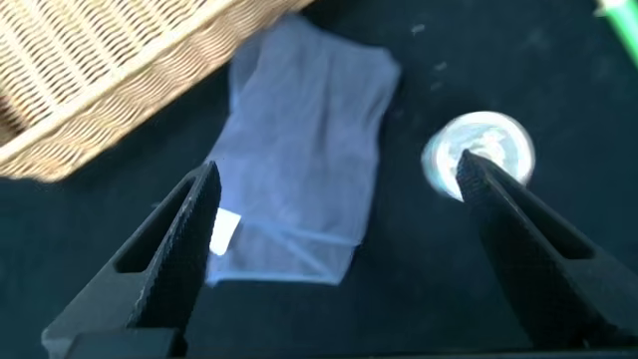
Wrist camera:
From the camera's point of view, is point (x=116, y=84) or point (x=387, y=240) farther away? -> point (x=387, y=240)
Tell me how far into the scene the cloth located at (x=310, y=130) sits, measured from the camera. Answer in inches. -> 10
In this picture, how far from the camera is the can located at (x=499, y=140), in inches? -> 9
Depth estimate for point (x=594, y=211), please. Answer in inches. -> 10
Where along the depth axis is point (x=549, y=302), counting from the camera, in inches? -> 3
What's the depth to point (x=536, y=318), in inches? -> 3
Guess how far point (x=236, y=207) is from the lens. Answer in inches. -> 10
